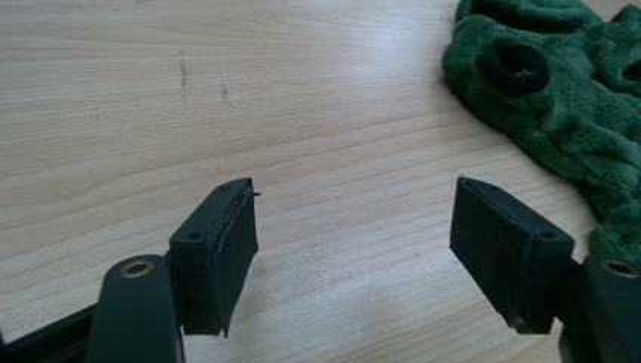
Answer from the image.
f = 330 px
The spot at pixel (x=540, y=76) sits 15.7 centimeters from the camera.
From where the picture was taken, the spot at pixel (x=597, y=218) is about 16.9 centimeters away.
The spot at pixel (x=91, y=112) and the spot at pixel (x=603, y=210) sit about 26.4 centimeters from each other.
